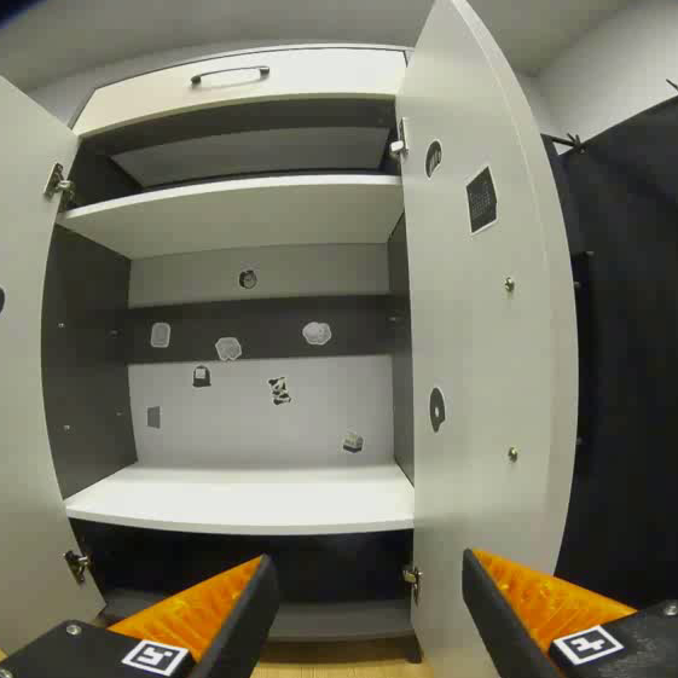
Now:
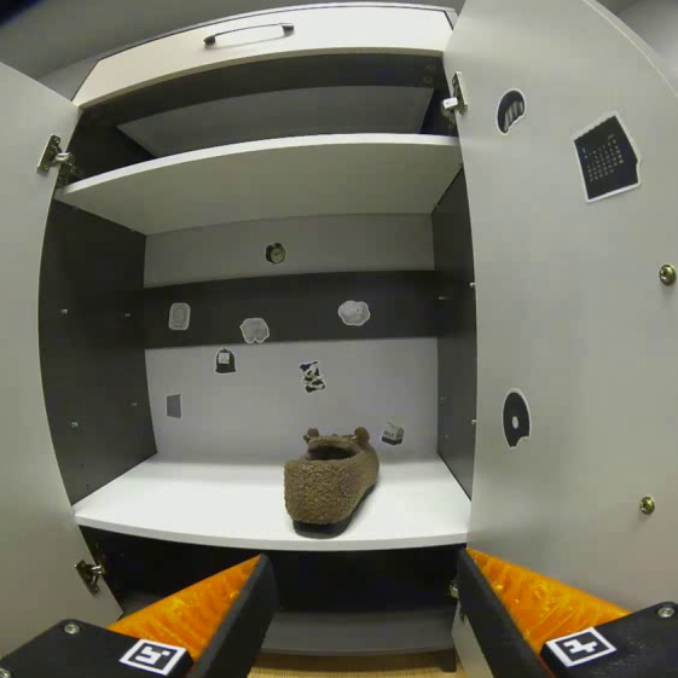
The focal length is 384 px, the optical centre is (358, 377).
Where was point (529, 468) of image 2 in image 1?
[449, 454]
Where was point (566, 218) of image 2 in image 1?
[462, 248]
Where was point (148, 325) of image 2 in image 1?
[131, 343]
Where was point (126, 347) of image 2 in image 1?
[111, 362]
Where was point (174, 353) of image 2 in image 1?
[155, 368]
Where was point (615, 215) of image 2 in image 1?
[485, 245]
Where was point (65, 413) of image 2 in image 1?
[60, 417]
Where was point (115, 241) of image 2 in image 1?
[106, 263]
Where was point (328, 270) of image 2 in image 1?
[294, 294]
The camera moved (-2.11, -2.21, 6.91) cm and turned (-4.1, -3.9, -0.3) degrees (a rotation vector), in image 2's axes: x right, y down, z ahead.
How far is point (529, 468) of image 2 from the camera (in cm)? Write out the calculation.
In image 1: (449, 454)
Lens distortion: too large to triangulate
Estimated depth ≈ 22.8 cm
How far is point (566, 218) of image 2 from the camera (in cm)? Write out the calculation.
In image 1: (462, 248)
Lens distortion: too large to triangulate
Estimated depth ≈ 16.7 cm
